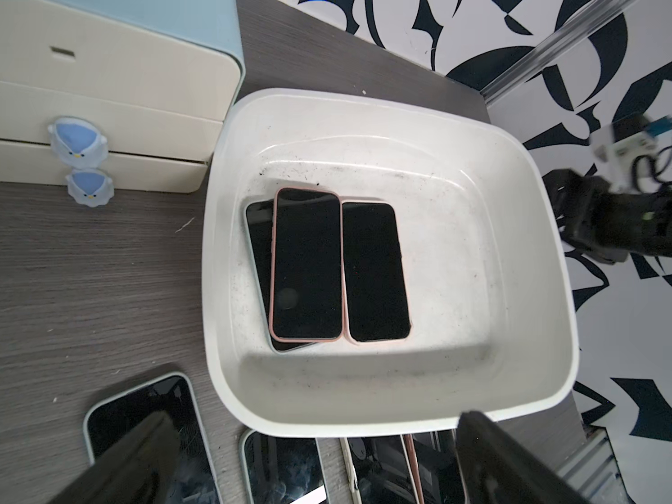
How far do I shift left or right to line up with the pink-cased phone at <307, 265> (metres)? Return JSON. Positive means right. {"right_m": -0.002}
Along the approach direction, how far must the gripper still advance to reach the pink-cased phone at <307, 265> (metres)? Return JSON. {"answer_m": 0.215}
